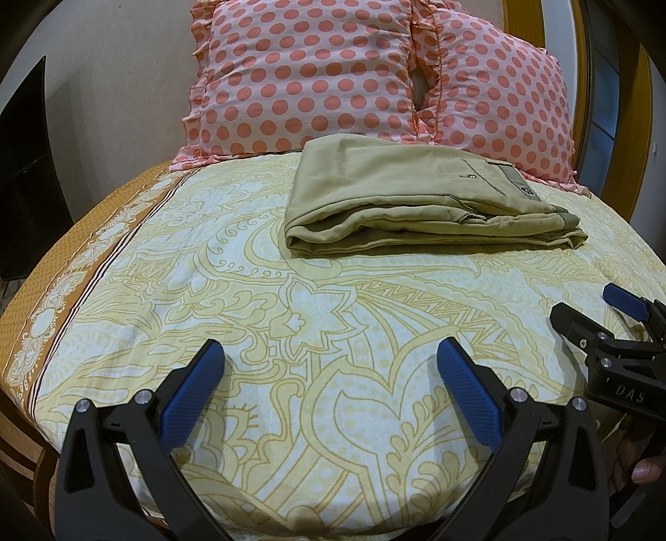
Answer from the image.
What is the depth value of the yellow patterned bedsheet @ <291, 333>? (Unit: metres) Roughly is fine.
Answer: 0.13 metres
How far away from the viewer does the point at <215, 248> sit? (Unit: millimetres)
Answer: 184 millimetres
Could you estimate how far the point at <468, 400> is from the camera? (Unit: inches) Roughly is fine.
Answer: 3 inches
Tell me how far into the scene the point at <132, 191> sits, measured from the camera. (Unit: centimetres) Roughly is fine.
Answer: 35 centimetres
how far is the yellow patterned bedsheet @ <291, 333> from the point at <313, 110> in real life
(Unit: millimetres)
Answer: 396 millimetres
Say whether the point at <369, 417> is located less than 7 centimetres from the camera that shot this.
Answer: no
